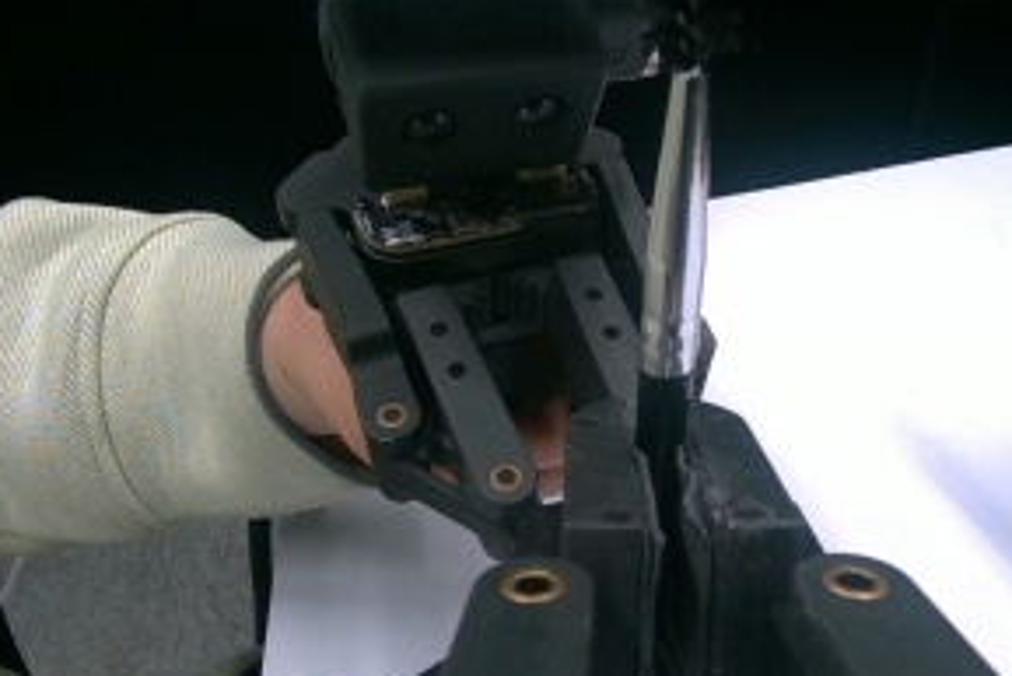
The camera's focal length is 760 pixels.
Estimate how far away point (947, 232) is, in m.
0.440
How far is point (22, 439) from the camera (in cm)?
23.7
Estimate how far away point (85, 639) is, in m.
1.165
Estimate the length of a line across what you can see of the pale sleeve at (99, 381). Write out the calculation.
True size: about 11.4 cm
Edge pixels: (99, 208), (99, 541)
Size in the image = 541 - 208 = 333 px
